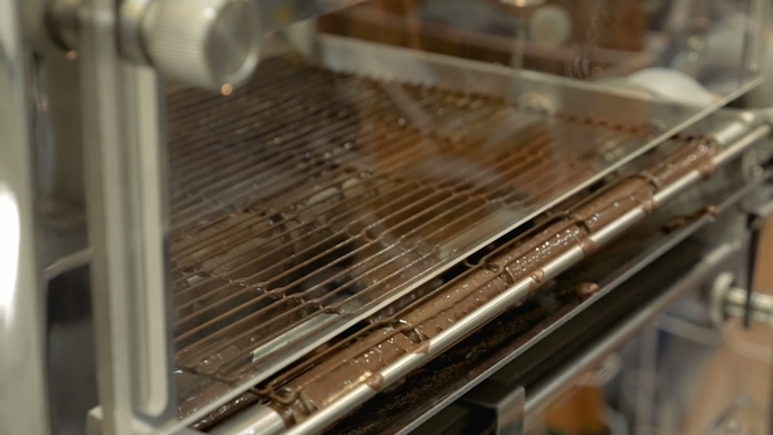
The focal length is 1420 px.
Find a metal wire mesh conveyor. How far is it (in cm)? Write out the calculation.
Position in the image: (345, 199)
Edges: (172, 258), (647, 129)
Size in pixels = sqrt((647 - 172)**2 + (258 - 129)**2) = 492 px
Real size ~ 22.0 cm
Depth = focal length * real size / size in pixels = 1420 * 22.0 / 492 = 63.5 cm
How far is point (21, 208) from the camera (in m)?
0.45
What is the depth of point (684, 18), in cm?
79.3
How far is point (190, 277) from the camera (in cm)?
53.9
